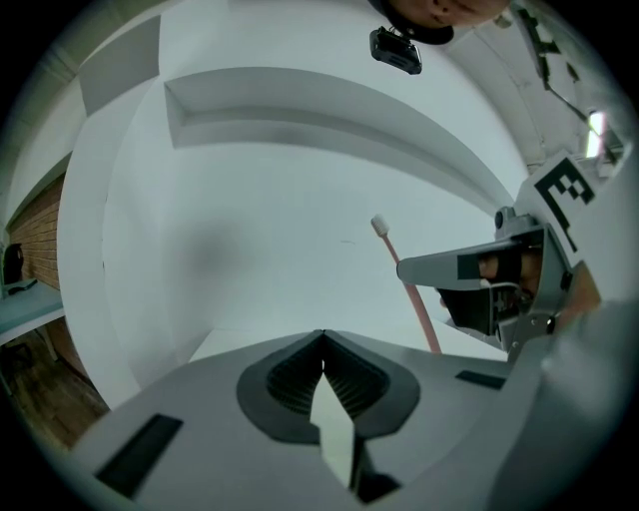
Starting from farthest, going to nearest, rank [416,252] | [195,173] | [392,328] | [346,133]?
[416,252] > [392,328] > [346,133] > [195,173]

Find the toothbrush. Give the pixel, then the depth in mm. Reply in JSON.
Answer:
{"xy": [410, 289], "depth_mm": 127}

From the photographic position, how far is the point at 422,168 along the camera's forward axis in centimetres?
49.1

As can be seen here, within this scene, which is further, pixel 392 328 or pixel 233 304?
pixel 392 328

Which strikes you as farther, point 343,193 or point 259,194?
point 343,193

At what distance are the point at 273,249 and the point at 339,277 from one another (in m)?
0.207

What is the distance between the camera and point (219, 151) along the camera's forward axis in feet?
1.062

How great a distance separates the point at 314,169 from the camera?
1.288 feet

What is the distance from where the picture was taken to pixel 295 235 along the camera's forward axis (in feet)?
1.302

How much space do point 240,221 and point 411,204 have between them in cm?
56.6

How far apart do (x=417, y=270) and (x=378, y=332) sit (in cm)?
42.7

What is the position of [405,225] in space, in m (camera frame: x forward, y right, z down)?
(0.483, 0.306, -0.109)

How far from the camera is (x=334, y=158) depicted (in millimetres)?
404

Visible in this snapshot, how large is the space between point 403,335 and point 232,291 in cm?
52.3

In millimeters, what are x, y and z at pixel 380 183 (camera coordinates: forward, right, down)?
(447, 203, -240)

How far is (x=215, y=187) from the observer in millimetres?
334

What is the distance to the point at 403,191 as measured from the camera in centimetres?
47.2

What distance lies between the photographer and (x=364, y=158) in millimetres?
426
